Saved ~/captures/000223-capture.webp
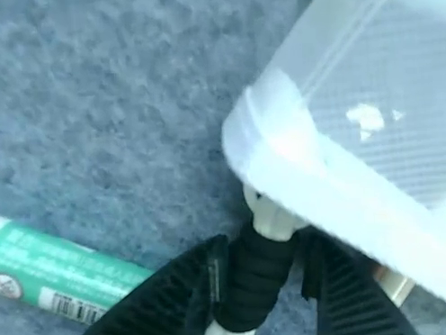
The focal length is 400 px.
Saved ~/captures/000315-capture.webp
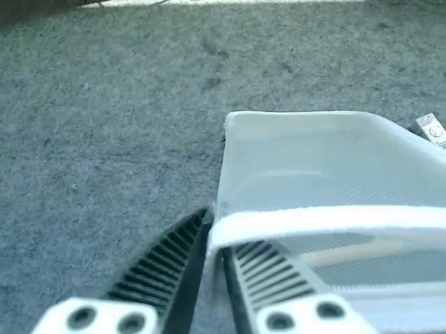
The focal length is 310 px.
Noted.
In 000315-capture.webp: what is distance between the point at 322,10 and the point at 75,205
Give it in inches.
12.0 in
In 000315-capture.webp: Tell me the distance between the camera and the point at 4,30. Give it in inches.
14.0 in
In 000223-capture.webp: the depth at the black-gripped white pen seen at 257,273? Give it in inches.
4.2 in
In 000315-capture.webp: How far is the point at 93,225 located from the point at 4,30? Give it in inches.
10.1 in
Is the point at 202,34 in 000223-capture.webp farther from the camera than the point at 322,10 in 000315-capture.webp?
no
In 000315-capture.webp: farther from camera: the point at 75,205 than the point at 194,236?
yes
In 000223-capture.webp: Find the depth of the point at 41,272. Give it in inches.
4.3 in
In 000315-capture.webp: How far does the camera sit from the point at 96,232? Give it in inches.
11.1 in
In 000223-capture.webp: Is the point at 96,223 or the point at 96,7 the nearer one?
the point at 96,7
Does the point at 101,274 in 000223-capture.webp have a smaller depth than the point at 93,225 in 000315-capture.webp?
yes
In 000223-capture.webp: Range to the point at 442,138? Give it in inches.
4.1 in
